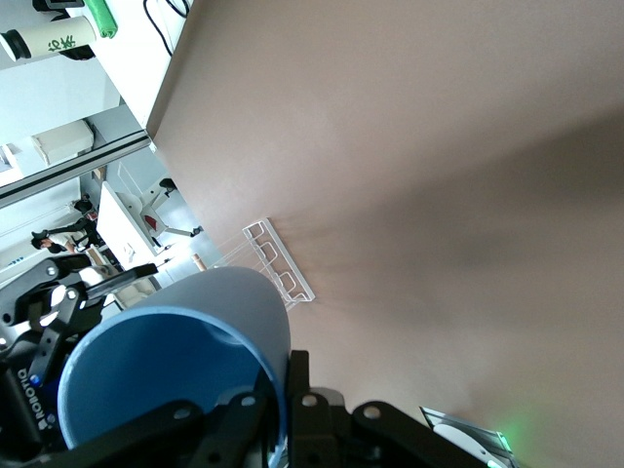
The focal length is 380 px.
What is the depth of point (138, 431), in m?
0.101
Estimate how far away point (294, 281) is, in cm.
94.4
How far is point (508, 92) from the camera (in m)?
0.372
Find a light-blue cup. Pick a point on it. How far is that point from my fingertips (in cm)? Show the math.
Where the fingertips would meet: at (289, 372), depth ≈ 16.4 cm
Light-blue cup: at (196, 341), depth ≈ 20.8 cm
Forward = object depth - fingertip depth = 20.8 - 16.4 = 4.4 cm
Right of the fingertips ≈ -5.5 cm
Down from the fingertips ≈ -0.1 cm
Distance = √(forward² + right² + down²) = √(4.4² + (-5.5)² + (-0.1)²) = 7.0 cm
